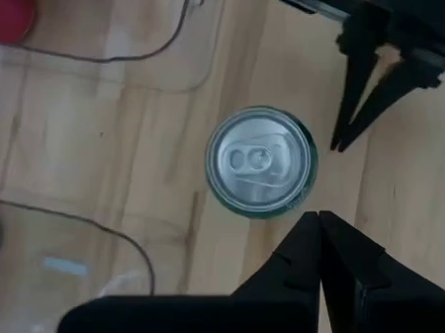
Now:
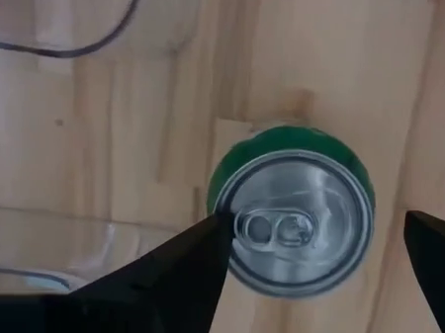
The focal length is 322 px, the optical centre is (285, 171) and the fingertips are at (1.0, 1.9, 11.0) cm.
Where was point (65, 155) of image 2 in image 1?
[100, 159]
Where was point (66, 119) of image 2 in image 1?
[106, 132]
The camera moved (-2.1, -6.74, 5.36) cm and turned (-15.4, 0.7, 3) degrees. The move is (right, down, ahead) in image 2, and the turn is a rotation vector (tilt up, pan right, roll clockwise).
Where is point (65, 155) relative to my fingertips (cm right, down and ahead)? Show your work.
Match in image 1: (100, 159)
Lens distortion: small
With the camera's turn undone = (100, 159) rotated by (15.4, -0.7, -3) degrees = (84, 79)
Parallax in y = 79 − 155 = -76 px
Pixels from centre = 79 − 171 = -92 px
Depth = (focal length × move down − pixels from centre × move ahead) / parallax = (322 × (-6.74) − (-92) × 5.36) / (-76) = (-2170.28 − (-493.12)) / (-76) = -1677.16 / (-76) = 22.1 cm
Right of the camera ≈ -15.3 cm
Down from the camera ≈ -1.1 cm
Offset = (right, down, depth) − fingertips = (-15.3, -1.1, 22.1) − (1.0, 1.9, 11.0) = (-16.3, -3.0, 11.1) cm
Would closing now pinch that exact spot? no
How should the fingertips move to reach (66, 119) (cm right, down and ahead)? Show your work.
Match in image 1: (106, 132)
Lens distortion: small
With the camera's turn undone = (106, 132) rotated by (15.4, -0.7, -3) degrees = (84, 49)
Parallax in y = 49 − 119 = -70 px
Pixels from centre = 49 − 171 = -122 px
Depth = (focal length × move down − pixels from centre × move ahead) / parallax = (322 × (-6.74) − (-122) × 5.36) / (-70) = (-2170.28 − (-653.92)) / (-70) = -1516.36 / (-70) = 21.7 cm
Right of the camera ≈ -14.9 cm
Down from the camera ≈ -3.6 cm
Offset = (right, down, depth) − fingertips = (-14.9, -3.6, 21.7) − (1.0, 1.9, 11.0) = (-15.9, -5.5, 10.7) cm
Would closing now pinch that exact spot? no
